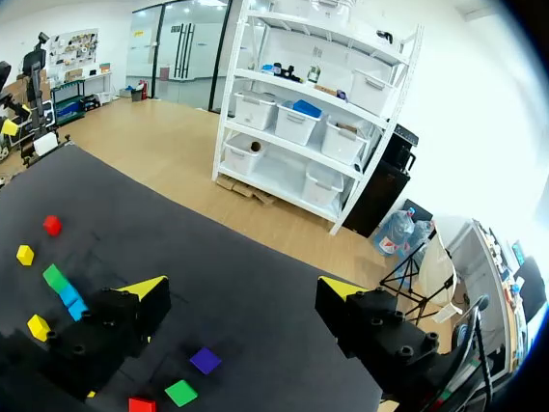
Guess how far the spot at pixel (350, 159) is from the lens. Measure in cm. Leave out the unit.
130
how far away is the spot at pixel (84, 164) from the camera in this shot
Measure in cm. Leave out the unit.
42
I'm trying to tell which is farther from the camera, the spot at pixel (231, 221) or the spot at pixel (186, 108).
spot at pixel (186, 108)
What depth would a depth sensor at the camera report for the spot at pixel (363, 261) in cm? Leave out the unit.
147
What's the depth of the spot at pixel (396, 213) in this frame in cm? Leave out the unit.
149
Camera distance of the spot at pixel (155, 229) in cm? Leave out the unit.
36
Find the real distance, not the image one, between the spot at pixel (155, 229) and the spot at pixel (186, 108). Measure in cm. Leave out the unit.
334
